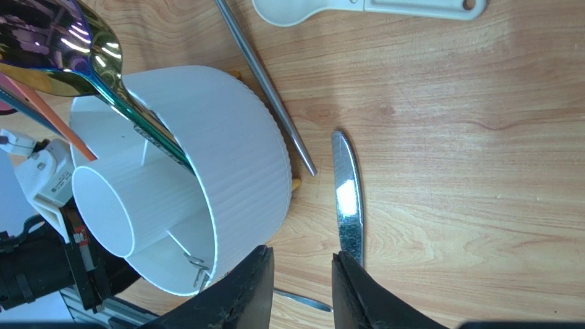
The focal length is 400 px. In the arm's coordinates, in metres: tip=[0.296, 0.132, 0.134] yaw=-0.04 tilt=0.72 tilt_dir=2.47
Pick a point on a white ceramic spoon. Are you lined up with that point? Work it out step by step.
White ceramic spoon: at (290, 12)
Going straight down, the gripper lands at: (421, 158)
Offset right in the picture ≈ -0.085 m
Offset up in the picture ≈ 0.079 m
Picture right, in the arm's axes = (cos(yaw), sin(yaw)) = (cos(-0.04), sin(-0.04)) = (0.999, -0.040)
Picture up, in the arm's axes = (-sin(yaw), cos(yaw)) = (0.040, 0.999)
Move = offset right · picture right + offset up · picture up = -0.085 · (0.999, -0.040) + 0.079 · (0.040, 0.999) = (-0.082, 0.082) m
New position = tip + move = (0.296, 0.132) + (-0.082, 0.082) = (0.214, 0.214) m
Distance to move = √((-0.082)² + 0.082²) = 0.116 m
Lined up (within 0.02 m)? 0.116 ≥ 0.02, so no
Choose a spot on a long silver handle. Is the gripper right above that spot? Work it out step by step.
Long silver handle: at (251, 58)
Going straight down, the gripper lands at: (421, 158)
Offset right in the picture ≈ -0.123 m
Offset up in the picture ≈ 0.049 m
Picture right, in the arm's axes = (cos(yaw), sin(yaw)) = (cos(-0.04), sin(-0.04)) = (0.999, -0.040)
Picture up, in the arm's axes = (-sin(yaw), cos(yaw)) = (0.040, 0.999)
Move = offset right · picture right + offset up · picture up = -0.123 · (0.999, -0.040) + 0.049 · (0.040, 0.999) = (-0.121, 0.054) m
New position = tip + move = (0.296, 0.132) + (-0.121, 0.054) = (0.175, 0.186) m
Distance to move = √((-0.121)² + 0.054²) = 0.133 m
Lined up (within 0.02 m)? 0.133 ≥ 0.02, so no
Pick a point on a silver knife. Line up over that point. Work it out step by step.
Silver knife: at (345, 163)
Going straight down, the gripper lands at: (421, 158)
Offset right in the picture ≈ -0.050 m
Offset up in the picture ≈ -0.013 m
Picture right, in the arm's axes = (cos(yaw), sin(yaw)) = (cos(-0.04), sin(-0.04)) = (0.999, -0.040)
Picture up, in the arm's axes = (-sin(yaw), cos(yaw)) = (0.040, 0.999)
Move = offset right · picture right + offset up · picture up = -0.050 · (0.999, -0.040) + (-0.013) · (0.040, 0.999) = (-0.050, -0.011) m
New position = tip + move = (0.296, 0.132) + (-0.050, -0.011) = (0.246, 0.121) m
Distance to move = √((-0.050)² + (-0.011)²) = 0.051 m
Lined up already (within 0.02 m)? 0.051 ≥ 0.02, so no
